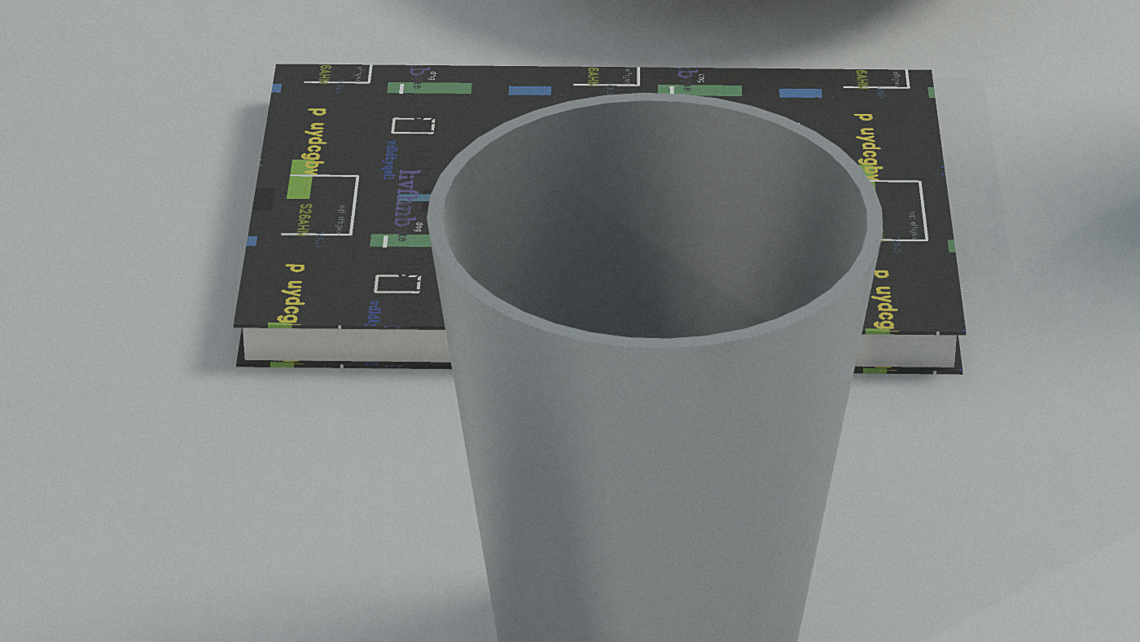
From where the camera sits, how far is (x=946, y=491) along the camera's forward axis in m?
0.780

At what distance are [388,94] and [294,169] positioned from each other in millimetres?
42

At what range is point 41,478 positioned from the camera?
2.570 feet

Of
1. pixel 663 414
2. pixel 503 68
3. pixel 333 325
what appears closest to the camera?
pixel 663 414

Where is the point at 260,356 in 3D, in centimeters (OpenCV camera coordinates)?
(-7.4, 0.8, 81.8)

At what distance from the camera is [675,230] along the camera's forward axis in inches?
28.09

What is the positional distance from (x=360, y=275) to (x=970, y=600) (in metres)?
0.174

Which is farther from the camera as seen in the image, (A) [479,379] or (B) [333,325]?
(B) [333,325]

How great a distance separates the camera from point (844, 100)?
0.891m

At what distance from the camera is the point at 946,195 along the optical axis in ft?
2.806

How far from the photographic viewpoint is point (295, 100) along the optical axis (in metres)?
0.891

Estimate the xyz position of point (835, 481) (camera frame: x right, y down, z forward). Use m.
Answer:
(0.060, 0.037, 0.783)

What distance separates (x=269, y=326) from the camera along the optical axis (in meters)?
0.811

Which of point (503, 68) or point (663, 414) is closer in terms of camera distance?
point (663, 414)

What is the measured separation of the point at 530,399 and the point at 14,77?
0.319 meters

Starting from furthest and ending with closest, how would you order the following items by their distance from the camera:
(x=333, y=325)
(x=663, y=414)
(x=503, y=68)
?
(x=503, y=68) > (x=333, y=325) > (x=663, y=414)

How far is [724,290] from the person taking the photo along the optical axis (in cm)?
71.7

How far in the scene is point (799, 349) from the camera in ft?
2.109

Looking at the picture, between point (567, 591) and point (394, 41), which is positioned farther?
point (394, 41)

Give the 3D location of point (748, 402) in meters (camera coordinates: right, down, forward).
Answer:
(0.034, 0.015, 0.644)

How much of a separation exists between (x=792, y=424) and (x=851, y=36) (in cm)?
30.4

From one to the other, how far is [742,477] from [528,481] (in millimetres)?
42
